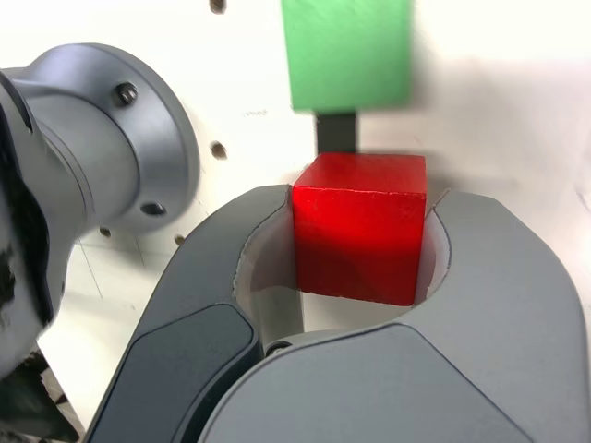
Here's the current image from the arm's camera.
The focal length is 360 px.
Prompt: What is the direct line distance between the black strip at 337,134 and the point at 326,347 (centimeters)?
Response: 12.4

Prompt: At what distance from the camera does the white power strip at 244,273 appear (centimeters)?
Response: Not in frame

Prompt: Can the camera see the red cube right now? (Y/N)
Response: Y

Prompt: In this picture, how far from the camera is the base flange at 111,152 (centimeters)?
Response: 16.3

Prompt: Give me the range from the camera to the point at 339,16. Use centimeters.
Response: 10.9

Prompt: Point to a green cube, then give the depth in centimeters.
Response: 346,53, 11.3 cm

